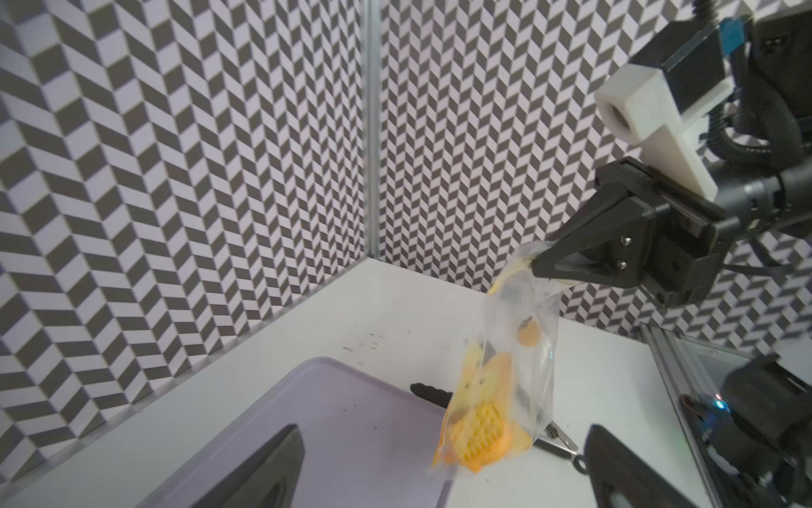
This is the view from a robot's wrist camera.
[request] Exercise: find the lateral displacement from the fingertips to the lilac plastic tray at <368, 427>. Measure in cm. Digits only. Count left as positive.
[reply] 7.8
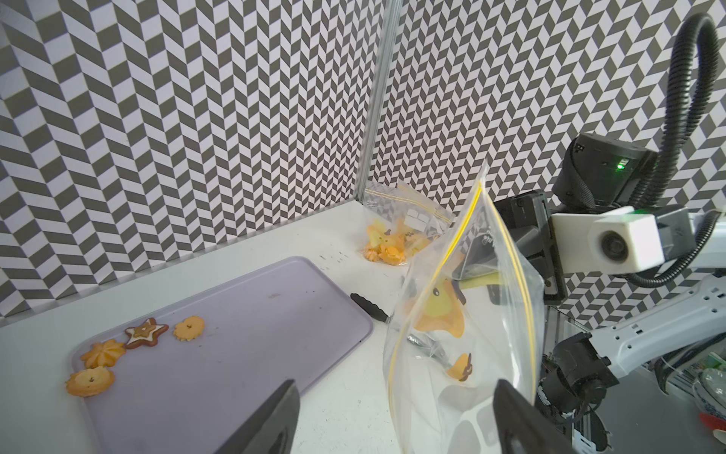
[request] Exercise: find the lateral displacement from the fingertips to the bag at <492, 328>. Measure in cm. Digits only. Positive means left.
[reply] -5.5
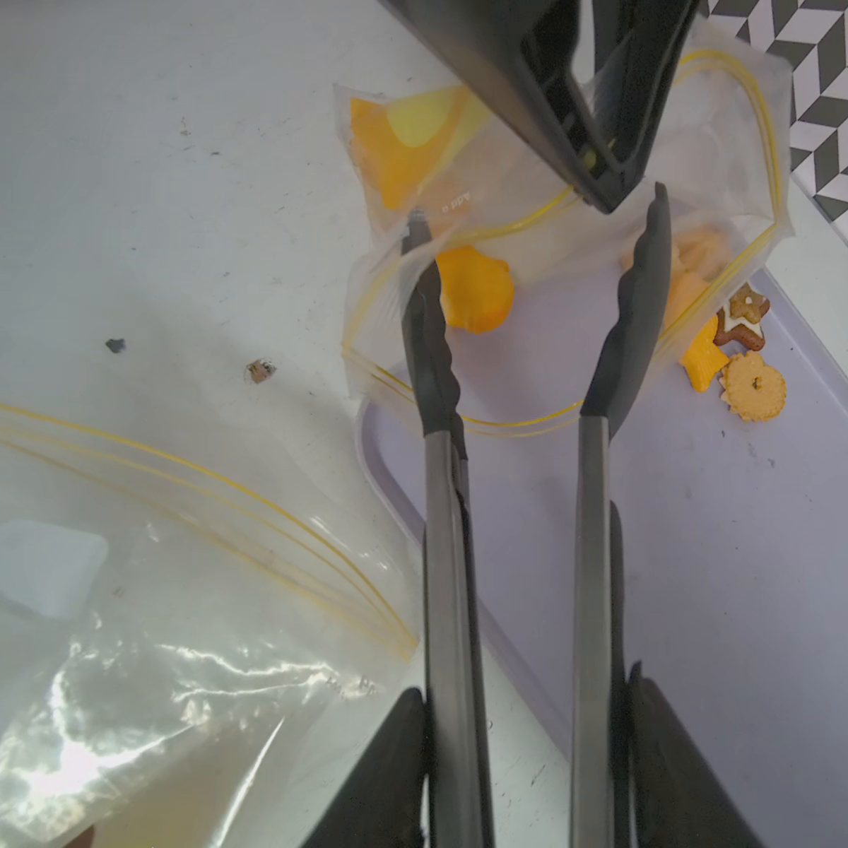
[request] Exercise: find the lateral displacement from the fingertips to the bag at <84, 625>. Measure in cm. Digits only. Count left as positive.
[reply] 14.2
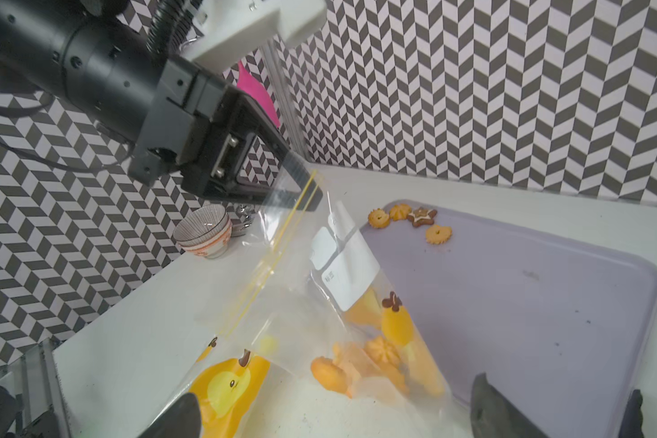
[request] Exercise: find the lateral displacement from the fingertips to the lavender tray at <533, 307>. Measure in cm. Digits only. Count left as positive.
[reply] -26.7
